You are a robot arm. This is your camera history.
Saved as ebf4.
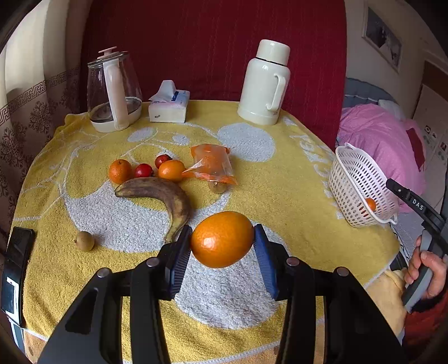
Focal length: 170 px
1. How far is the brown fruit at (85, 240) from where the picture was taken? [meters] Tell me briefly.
The depth is 0.147 m.
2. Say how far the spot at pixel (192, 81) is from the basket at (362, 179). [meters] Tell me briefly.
roughly 0.863 m
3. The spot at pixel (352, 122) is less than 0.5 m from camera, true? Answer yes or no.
No.
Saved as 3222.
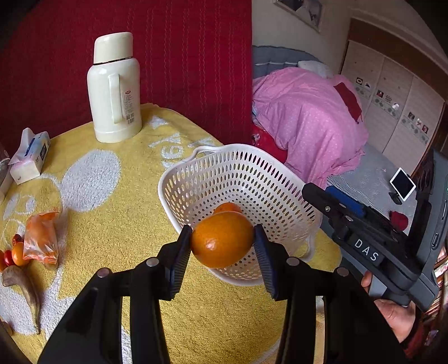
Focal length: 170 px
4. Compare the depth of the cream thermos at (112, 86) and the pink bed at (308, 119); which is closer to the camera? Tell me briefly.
The cream thermos is closer.
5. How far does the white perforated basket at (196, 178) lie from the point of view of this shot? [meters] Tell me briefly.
It's roughly 0.227 m from the lens.
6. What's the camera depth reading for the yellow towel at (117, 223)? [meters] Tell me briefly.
I'd say 0.202 m.
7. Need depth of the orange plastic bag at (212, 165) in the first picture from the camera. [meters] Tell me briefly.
0.246 m from the camera.
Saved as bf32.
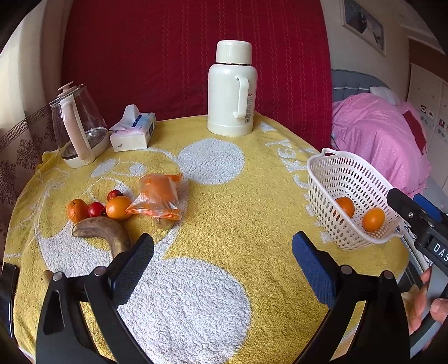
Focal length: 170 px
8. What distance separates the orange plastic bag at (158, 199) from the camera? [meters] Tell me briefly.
It's 0.206 m away.
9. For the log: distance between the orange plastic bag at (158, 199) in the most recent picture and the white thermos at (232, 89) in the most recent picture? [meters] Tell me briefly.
Approximately 0.290 m.
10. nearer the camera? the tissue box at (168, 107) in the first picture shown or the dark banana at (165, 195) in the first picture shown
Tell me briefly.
The dark banana.
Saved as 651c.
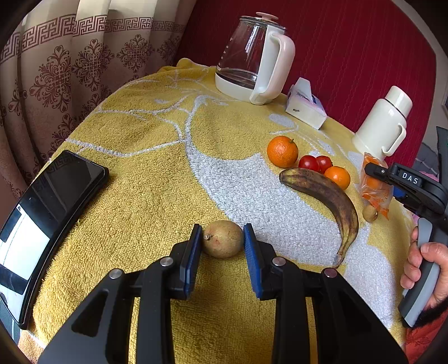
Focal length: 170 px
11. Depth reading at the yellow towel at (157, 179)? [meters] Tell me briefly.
It's roughly 0.145 m from the lens.
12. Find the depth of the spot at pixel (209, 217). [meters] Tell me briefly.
Depth: 0.137 m.
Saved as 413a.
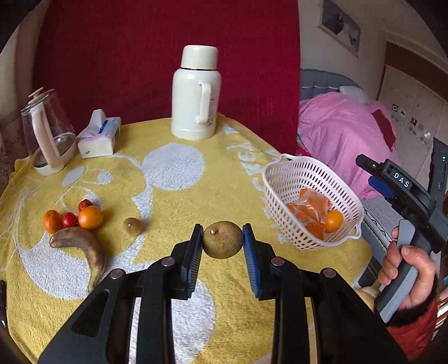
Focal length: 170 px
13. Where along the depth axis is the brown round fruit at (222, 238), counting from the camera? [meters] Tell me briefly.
Estimated at 0.106 m.
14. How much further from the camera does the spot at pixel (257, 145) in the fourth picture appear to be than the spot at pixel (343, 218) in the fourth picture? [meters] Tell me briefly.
by 0.068 m
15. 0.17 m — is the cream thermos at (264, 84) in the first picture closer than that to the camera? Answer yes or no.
No.
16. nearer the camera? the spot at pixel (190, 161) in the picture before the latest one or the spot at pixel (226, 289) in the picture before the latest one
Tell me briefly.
Looks like the spot at pixel (226, 289) in the picture before the latest one.
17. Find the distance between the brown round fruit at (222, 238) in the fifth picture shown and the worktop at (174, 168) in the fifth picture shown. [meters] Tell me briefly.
Roughly 0.255 m in a straight line.
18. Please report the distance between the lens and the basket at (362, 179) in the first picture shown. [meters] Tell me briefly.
0.307 m or so.
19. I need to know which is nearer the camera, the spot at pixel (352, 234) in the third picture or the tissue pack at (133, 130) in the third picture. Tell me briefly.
The closer one is the spot at pixel (352, 234) in the third picture.
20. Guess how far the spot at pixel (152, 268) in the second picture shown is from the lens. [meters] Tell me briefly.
About 0.067 m.
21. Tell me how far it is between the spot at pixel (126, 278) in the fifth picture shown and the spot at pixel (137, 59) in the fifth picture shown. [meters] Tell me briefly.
Approximately 0.949 m.
